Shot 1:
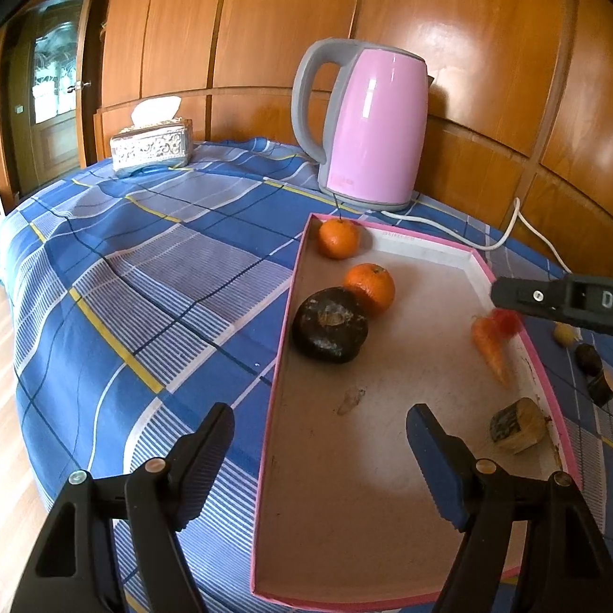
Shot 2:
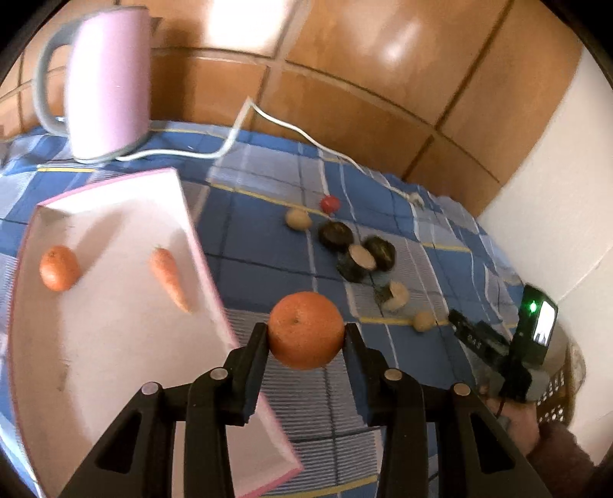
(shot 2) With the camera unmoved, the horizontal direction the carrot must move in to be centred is right.
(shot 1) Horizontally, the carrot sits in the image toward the right.
